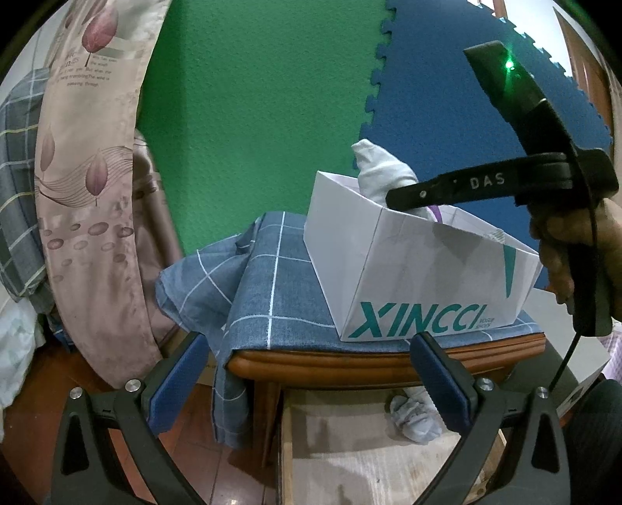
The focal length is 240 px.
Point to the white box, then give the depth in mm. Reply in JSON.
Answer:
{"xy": [408, 272], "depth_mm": 167}

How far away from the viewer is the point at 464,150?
47.5 cm

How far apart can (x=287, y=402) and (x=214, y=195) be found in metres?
0.508

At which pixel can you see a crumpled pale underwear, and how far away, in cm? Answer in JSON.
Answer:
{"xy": [414, 418], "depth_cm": 30.7}

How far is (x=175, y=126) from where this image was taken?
19.17 inches

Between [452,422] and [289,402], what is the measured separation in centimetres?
26.8

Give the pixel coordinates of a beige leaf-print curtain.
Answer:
(89, 175)

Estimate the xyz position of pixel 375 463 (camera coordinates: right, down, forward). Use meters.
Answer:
(0.100, 0.302, 0.260)

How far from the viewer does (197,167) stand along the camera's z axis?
53.7cm

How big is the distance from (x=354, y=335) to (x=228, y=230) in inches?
19.76

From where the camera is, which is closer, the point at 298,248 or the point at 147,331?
the point at 298,248

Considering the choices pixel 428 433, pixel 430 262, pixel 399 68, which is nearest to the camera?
pixel 430 262

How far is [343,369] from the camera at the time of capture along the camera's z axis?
17.9 cm

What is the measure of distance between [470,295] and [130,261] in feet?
1.945

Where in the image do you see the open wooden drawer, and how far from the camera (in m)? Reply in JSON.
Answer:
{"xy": [287, 439], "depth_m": 0.234}

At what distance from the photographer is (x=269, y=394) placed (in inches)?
9.23

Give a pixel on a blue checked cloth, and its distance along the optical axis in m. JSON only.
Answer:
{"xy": [264, 287], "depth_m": 0.241}

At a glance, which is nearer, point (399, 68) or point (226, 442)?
point (226, 442)

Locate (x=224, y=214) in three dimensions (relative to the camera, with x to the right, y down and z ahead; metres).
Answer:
(-0.218, -0.129, 0.585)

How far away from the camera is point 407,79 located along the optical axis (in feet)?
1.319

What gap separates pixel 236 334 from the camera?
18.3cm

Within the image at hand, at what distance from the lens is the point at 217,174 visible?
1.791 feet
